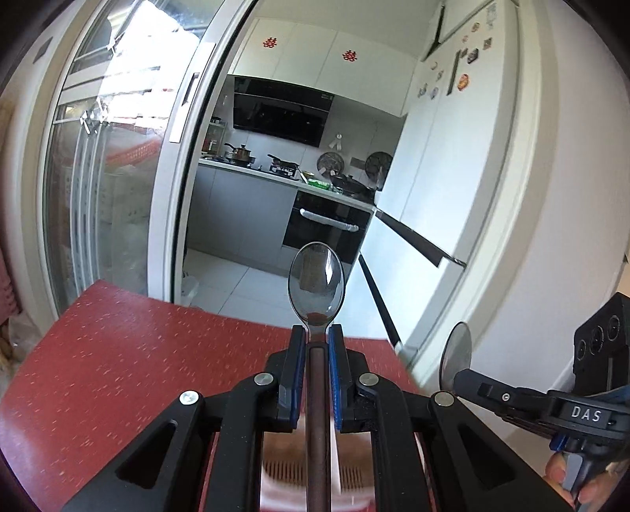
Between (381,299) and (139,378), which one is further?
(381,299)

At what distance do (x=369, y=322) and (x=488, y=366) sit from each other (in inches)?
21.05

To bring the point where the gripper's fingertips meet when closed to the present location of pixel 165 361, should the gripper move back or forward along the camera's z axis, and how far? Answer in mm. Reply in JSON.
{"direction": "forward", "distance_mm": 196}

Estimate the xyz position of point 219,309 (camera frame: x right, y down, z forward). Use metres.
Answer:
(-0.597, 0.242, 1.380)

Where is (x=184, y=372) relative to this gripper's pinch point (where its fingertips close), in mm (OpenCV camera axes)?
(-216, 131, 194)

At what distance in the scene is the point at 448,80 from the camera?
663mm

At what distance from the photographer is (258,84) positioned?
158.5cm

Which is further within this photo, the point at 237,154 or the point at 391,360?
the point at 237,154

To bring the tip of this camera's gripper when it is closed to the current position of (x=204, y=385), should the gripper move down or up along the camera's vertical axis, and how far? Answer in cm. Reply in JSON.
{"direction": "down", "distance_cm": 14.7}

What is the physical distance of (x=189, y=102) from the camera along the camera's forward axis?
0.333 m

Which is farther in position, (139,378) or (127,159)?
(127,159)

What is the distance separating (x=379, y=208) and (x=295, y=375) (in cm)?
131.2

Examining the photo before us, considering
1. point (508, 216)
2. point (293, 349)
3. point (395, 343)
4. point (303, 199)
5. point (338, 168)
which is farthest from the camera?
point (338, 168)

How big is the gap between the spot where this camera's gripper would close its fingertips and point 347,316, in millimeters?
1196

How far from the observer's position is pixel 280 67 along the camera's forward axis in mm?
1471

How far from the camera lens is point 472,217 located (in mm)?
495

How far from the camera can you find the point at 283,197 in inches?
70.45

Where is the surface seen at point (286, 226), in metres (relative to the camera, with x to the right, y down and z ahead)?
(-0.246, -0.336, 1.882)

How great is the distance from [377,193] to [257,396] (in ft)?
6.548

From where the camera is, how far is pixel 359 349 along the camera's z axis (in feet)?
1.770

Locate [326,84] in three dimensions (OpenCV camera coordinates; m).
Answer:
(0.071, -1.490, 1.539)

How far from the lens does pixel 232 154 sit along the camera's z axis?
1.811 m

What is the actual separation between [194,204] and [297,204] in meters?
0.865

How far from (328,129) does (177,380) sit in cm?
230.0

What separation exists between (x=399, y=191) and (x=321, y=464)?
3.672 ft

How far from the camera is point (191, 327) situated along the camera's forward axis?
0.428 meters

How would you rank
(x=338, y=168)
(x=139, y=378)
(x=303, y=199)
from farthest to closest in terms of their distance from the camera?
(x=338, y=168)
(x=303, y=199)
(x=139, y=378)
